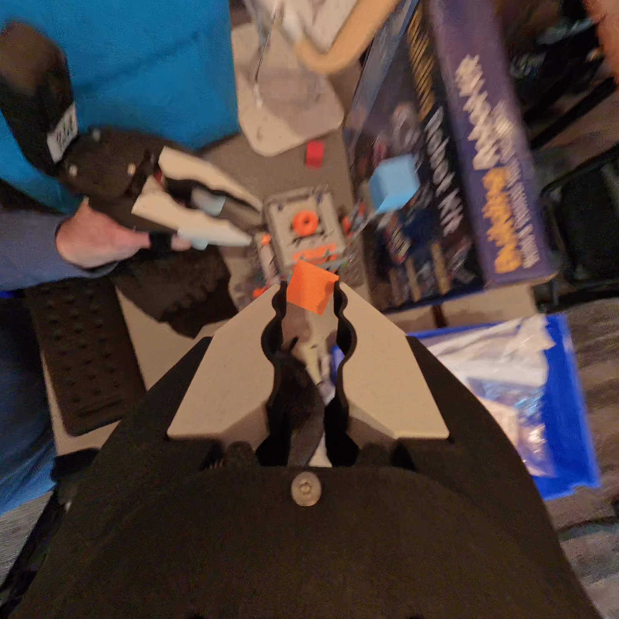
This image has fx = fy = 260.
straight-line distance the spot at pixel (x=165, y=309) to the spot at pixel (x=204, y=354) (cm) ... 32.9
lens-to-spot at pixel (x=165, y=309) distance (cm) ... 36.7
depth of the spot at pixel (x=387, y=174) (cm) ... 19.4
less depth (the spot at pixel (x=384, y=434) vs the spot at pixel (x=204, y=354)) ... spot at pixel (x=384, y=434)
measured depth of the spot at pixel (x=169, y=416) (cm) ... 6.6
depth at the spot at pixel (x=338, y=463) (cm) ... 34.3
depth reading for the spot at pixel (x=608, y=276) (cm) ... 104.3
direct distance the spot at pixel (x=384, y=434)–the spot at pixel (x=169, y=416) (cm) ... 5.4
